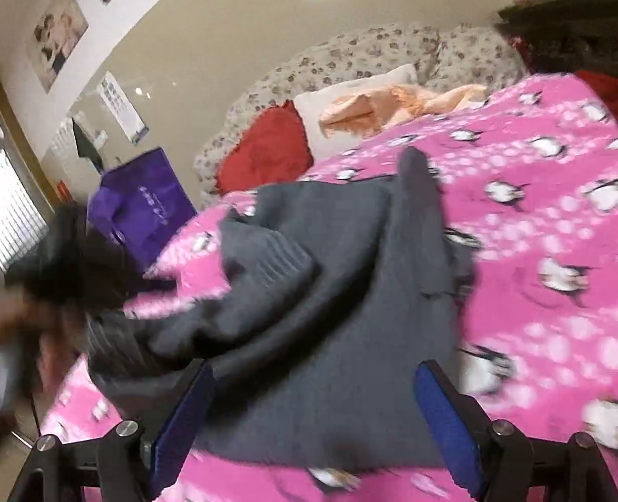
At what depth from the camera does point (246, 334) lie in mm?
235

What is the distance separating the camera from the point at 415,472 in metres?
0.14

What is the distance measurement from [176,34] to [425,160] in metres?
1.50

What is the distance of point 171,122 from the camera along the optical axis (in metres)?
1.46

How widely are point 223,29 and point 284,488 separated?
5.019 ft

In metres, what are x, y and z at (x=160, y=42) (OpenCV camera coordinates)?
(-0.749, -1.097, 1.213)

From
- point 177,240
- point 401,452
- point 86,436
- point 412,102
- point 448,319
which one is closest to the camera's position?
point 401,452

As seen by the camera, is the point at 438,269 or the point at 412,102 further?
the point at 412,102

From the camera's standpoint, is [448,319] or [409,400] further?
[448,319]

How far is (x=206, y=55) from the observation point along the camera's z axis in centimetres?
118.8

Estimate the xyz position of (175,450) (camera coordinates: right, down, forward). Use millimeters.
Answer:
(-37, 54, 68)

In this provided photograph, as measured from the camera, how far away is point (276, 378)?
0.777 ft

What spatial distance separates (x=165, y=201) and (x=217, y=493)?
0.86 m

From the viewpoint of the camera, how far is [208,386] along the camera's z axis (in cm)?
10.3

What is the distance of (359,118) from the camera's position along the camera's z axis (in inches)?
31.45

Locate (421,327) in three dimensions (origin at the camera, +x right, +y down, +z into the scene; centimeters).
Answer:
(8.4, 5.6, 21.8)

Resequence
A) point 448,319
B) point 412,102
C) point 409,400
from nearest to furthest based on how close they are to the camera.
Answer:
point 409,400
point 448,319
point 412,102

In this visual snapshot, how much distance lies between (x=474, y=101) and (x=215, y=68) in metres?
1.13

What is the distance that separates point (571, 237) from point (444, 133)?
0.28 metres

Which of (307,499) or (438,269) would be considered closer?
(307,499)

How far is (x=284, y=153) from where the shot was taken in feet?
3.24

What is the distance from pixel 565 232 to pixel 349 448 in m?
0.26

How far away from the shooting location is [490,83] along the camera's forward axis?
2.526 feet
